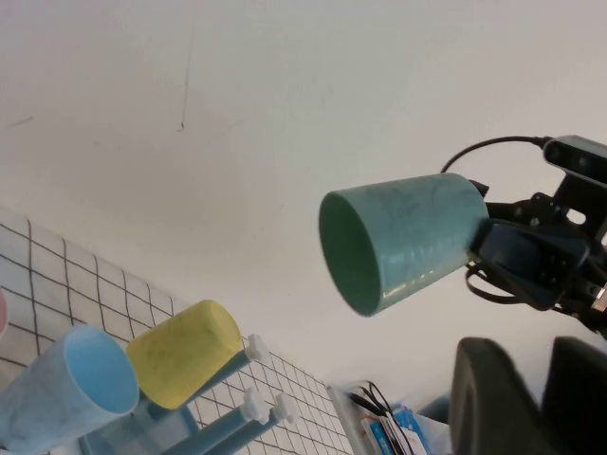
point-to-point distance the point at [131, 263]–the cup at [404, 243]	46.4cm.
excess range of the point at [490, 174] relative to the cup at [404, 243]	47.0cm.
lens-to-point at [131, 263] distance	71.9cm.
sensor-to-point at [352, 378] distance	107.6cm.
